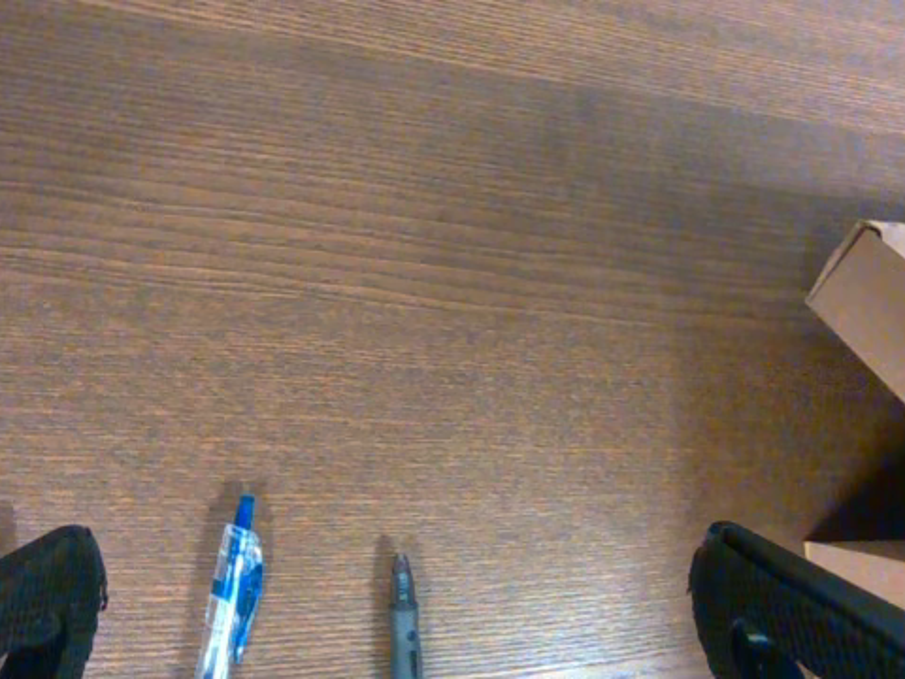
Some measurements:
Suppose the dark grey pen at (408, 640) is moved to where the blue pen at (240, 559) now sits. Which way does it go in the image, right or left?
A) left
B) right
A
If a text caption were centered exactly between the dark grey pen at (408, 640) and the blue pen at (240, 559), on which side of the caption would the blue pen at (240, 559) be: right or left?
A) left
B) right
A
